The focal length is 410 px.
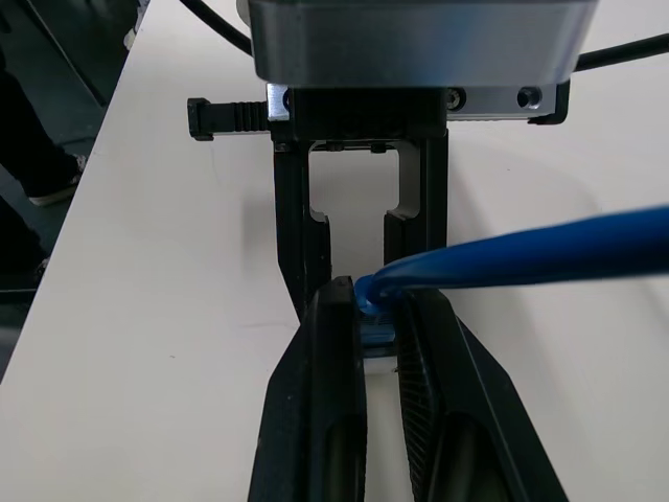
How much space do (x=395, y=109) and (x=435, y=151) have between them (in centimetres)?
1.7

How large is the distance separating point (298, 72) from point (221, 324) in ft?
0.358

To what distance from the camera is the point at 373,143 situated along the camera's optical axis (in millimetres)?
113

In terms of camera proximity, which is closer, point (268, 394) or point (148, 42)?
point (268, 394)

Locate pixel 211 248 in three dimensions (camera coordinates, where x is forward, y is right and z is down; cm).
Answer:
(17.6, -5.0, -0.1)

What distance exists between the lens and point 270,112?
4.19 inches

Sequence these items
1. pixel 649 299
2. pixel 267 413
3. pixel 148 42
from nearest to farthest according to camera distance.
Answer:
pixel 267 413
pixel 649 299
pixel 148 42

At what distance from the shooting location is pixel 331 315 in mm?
75

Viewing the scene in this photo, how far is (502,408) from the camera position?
0.201 feet

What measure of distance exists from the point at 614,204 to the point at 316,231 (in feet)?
0.514

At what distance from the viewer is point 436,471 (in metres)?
0.064

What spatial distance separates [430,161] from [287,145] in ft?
0.128

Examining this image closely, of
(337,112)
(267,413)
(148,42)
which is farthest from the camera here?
(148,42)

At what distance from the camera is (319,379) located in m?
0.063

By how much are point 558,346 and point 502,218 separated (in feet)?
0.200

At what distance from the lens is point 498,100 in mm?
110

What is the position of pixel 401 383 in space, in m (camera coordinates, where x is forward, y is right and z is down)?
(0.079, 0.014, 0.025)

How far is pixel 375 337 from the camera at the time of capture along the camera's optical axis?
97 mm

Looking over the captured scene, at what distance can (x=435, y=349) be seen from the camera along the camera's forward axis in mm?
67

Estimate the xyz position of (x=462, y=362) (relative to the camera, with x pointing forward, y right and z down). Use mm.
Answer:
(66, 21, 18)

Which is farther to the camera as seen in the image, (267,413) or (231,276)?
(231,276)

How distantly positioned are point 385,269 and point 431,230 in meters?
0.048

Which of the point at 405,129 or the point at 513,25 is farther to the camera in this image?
the point at 405,129
